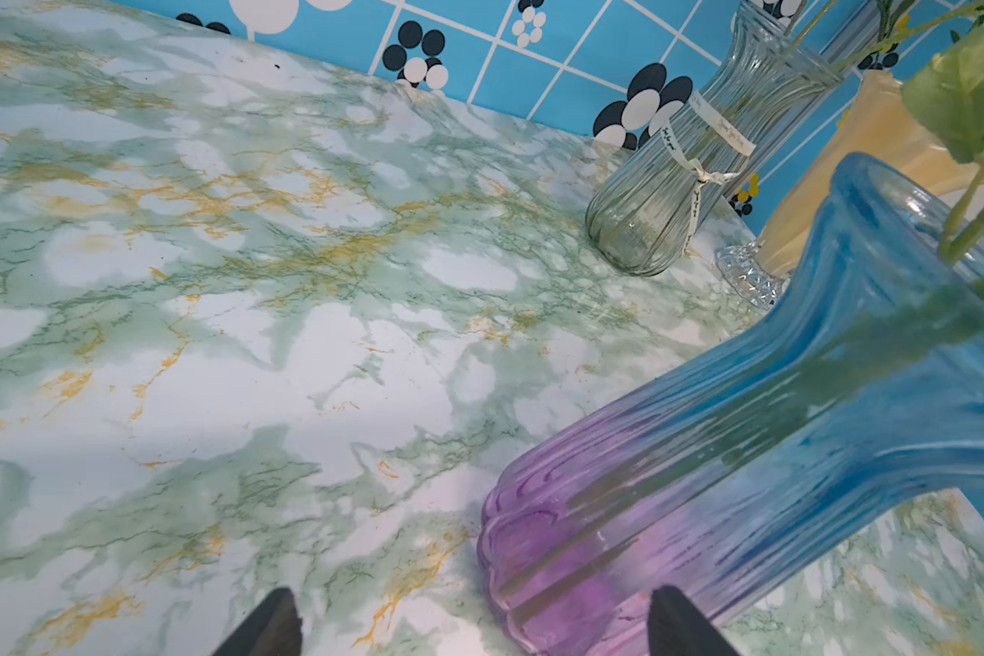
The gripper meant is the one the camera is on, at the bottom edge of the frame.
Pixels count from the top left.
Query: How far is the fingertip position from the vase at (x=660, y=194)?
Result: Roughly 43.1cm
